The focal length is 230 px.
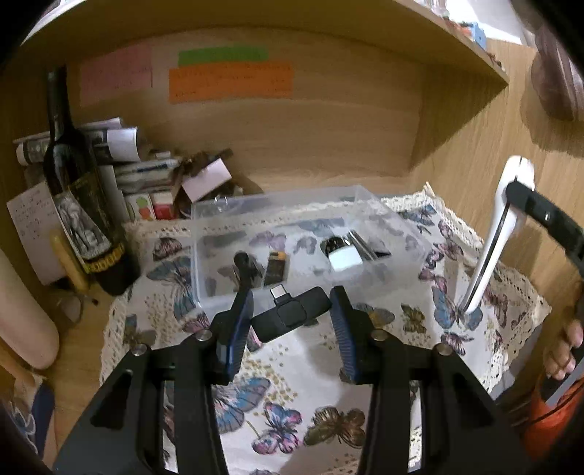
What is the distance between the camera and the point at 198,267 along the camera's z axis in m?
0.194

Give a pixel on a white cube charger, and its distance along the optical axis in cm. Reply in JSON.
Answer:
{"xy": [343, 257], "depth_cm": 26.9}

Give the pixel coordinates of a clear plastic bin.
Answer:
(226, 263)

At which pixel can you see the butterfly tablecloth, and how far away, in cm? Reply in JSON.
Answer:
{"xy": [292, 420], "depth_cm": 14.5}

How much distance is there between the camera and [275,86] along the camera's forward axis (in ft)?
1.036

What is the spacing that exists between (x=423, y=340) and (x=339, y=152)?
36.8cm

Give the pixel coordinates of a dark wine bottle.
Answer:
(82, 204)

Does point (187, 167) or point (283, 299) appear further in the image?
point (187, 167)

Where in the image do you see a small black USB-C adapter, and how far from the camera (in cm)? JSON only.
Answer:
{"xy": [289, 317], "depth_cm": 11.7}

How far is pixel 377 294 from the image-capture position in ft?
0.851

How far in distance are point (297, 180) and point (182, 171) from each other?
22.5cm

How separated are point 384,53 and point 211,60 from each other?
12.87 inches

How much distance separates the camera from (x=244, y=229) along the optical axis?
34.5 cm

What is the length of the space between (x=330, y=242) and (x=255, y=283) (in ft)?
0.365

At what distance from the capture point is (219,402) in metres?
0.150

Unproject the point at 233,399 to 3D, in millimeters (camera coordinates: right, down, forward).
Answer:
(-52, 146, 155)

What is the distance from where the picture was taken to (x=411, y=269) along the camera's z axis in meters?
0.252

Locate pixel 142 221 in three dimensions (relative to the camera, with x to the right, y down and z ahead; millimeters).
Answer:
(-205, -20, 256)

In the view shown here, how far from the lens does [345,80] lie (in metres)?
0.335

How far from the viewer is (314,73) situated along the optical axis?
0.316 meters

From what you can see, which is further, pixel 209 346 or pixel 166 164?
pixel 166 164

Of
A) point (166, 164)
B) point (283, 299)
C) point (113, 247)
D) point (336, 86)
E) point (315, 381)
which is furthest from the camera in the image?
point (336, 86)
